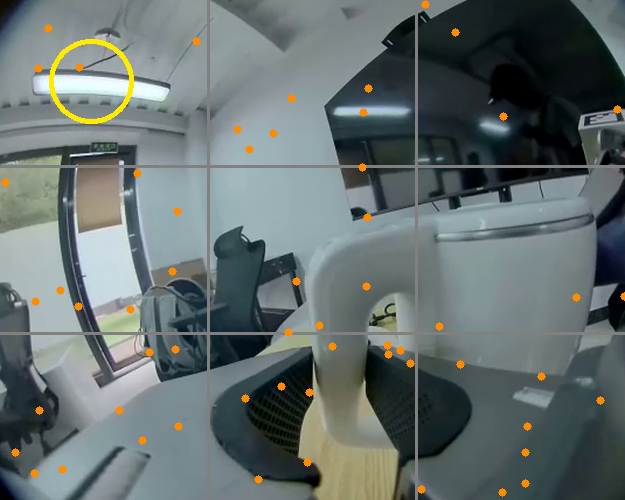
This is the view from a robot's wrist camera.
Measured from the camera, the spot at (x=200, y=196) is 1.8 meters away.
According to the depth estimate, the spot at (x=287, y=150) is 1.3 meters from the camera.
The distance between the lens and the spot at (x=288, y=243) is 1.4 meters.
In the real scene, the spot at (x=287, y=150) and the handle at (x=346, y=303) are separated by 1.5 meters, point to point.
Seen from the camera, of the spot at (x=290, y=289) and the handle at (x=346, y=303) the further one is the spot at (x=290, y=289).
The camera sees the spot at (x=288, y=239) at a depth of 1.4 meters.
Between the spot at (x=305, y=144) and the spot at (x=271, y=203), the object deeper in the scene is the spot at (x=271, y=203).
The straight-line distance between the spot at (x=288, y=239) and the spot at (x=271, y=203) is 0.3 meters.
